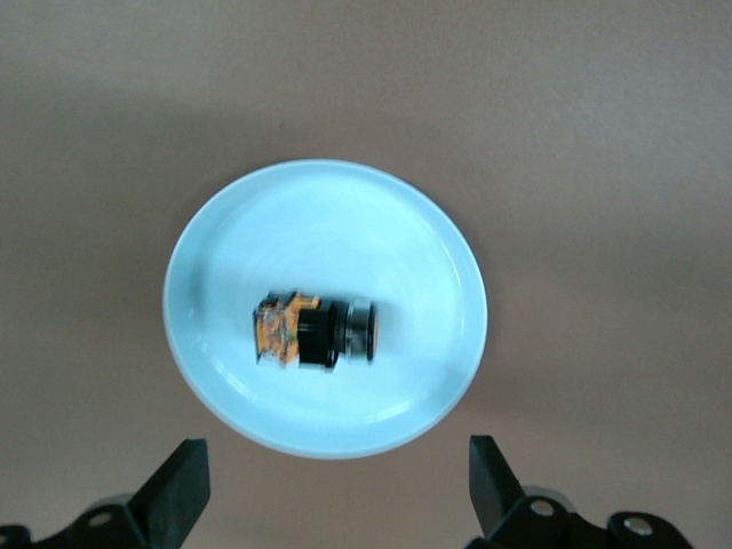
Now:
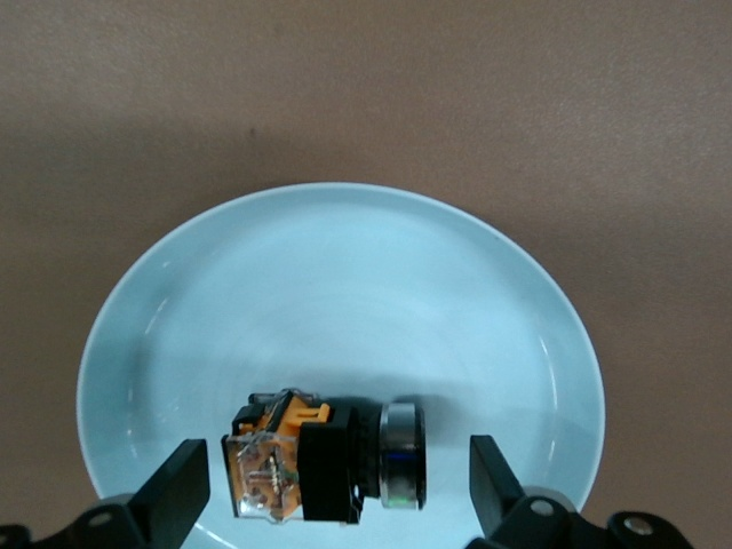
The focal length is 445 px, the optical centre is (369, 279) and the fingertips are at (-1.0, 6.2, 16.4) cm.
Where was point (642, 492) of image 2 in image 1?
[518, 373]
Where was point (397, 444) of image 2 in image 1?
[357, 323]
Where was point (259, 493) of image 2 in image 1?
[273, 344]
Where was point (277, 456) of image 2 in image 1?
[285, 325]
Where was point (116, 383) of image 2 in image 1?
[186, 281]
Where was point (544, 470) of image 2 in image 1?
[452, 352]
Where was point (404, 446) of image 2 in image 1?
[361, 322]
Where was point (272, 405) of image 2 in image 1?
[283, 297]
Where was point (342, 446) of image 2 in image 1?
[325, 322]
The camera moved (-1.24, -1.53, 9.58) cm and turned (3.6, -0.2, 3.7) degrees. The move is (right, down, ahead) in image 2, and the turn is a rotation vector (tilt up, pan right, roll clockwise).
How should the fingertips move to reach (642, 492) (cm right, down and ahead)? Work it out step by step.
In image 1: (518, 373)
Lens distortion: small
Without the rotation = (518, 373) rotated by (-3.6, 0.2, -3.7) degrees = (529, 393)
Parallax in x = 529 - 642 = -113 px
Pixels from centre = 529 - 369 = 160 px
Depth = (focal length · move right - pixels from centre · move ahead) / parallax = (445 · (-1.24) - 160 · 9.58) / (-113) = (-551.8 - 1532.8) / (-113) = -2084.6 / (-113) = 18.4 cm
Right of the camera = (x - centre x) · depth / focal length = (642 - 369) · 18.4 / 445 = 11.3 cm
Down from the camera = (y - centre y) · depth / focal length = (492 - 279) · 18.4 / 445 = 8.8 cm
Offset = (right, down, depth) - fingertips = (11.3, 8.8, 18.4) - (-1.0, 6.2, 16.4) = (12.3, 2.6, 2.0) cm
Would closing now pinch that exact spot? no
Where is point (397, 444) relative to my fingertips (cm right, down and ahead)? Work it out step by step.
In image 1: (357, 323)
Lens distortion: small
Without the rotation = (357, 323) rotated by (-3.6, 0.2, -3.7) degrees = (362, 352)
Parallax in y = 352 - 444 = -92 px
Pixels from centre = 352 - 279 = 73 px
Depth = (focal length · move down - pixels from centre · move ahead) / parallax = (445 · (-1.53) - 73 · 9.58) / (-92) = (-680.85 - 699.34) / (-92) = -1380.19 / (-92) = 15.0 cm
Right of the camera = (x - centre x) · depth / focal length = (397 - 369) · 15.0 / 445 = 0.9 cm
Down from the camera = (y - centre y) · depth / focal length = (444 - 279) · 15.0 / 445 = 5.6 cm
Offset = (right, down, depth) - fingertips = (0.9, 5.6, 15.0) - (-1.0, 6.2, 16.4) = (1.9, -0.6, -1.4) cm
Would closing now pinch that exact spot? yes
